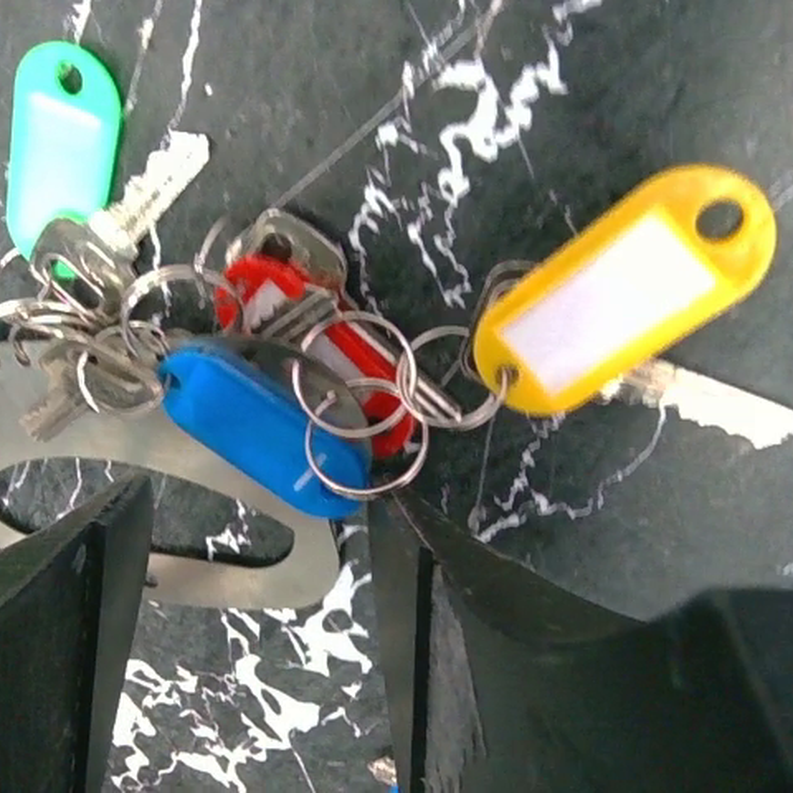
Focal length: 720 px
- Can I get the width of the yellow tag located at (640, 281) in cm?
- Roughly 2.1 centimetres
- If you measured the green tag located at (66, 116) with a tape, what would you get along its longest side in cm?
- Roughly 3.3 centimetres
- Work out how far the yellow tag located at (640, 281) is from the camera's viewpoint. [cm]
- Roughly 10.5 centimetres
